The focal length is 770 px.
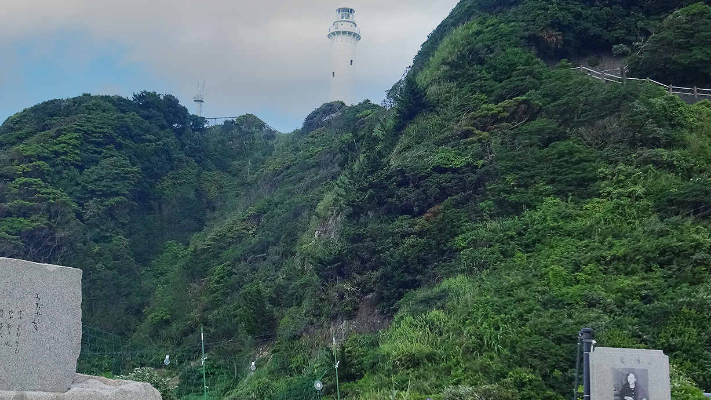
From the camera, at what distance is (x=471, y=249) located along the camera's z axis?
2433cm

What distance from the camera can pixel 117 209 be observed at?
41.6 meters

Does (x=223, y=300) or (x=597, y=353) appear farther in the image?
(x=223, y=300)

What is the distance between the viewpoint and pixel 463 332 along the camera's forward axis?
65.6ft

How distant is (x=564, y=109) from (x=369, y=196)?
806 centimetres

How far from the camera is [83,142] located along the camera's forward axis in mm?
44039

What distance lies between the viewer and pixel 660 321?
17930 millimetres

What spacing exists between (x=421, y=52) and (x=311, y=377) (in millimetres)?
27159

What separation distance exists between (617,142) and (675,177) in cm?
329

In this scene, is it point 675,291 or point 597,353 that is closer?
point 597,353

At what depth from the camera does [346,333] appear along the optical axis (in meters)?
25.3

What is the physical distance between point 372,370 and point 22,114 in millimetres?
34898

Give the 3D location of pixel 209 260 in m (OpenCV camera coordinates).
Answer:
(-7.41, 3.08, 39.07)

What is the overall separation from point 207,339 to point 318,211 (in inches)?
292

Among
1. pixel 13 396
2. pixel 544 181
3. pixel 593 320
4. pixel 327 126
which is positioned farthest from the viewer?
pixel 327 126

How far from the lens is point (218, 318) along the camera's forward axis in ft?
106

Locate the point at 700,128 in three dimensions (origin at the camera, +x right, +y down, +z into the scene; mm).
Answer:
(12114, -2491, 27302)

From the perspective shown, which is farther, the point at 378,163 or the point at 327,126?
the point at 327,126

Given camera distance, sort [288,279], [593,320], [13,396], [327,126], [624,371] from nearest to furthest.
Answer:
[13,396] < [624,371] < [593,320] < [288,279] < [327,126]

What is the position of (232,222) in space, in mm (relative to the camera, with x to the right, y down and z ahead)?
(-6806, 1238, 42673)

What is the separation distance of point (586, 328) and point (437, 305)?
43.0ft

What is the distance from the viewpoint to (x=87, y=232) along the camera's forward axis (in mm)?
38882

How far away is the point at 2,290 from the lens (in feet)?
18.9
